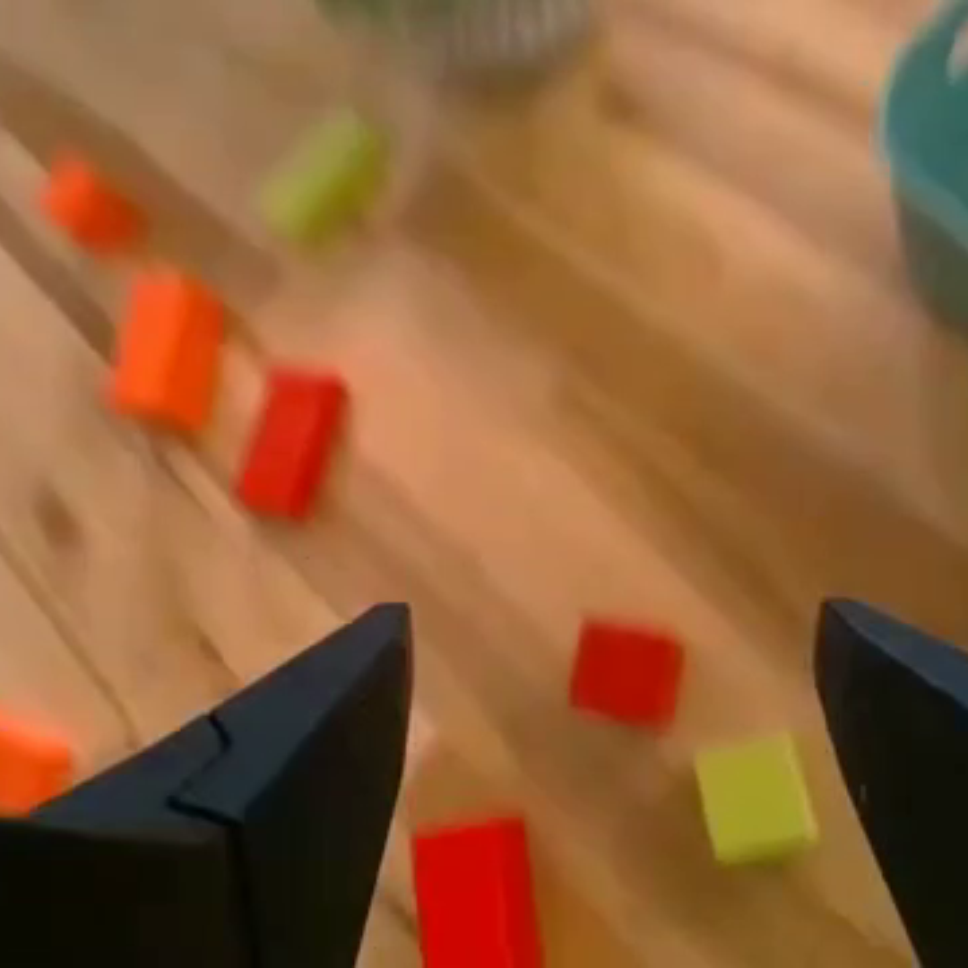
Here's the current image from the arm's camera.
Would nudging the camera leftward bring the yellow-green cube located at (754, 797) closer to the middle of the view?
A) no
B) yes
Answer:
A
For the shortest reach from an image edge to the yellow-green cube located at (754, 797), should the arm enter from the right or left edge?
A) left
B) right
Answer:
B
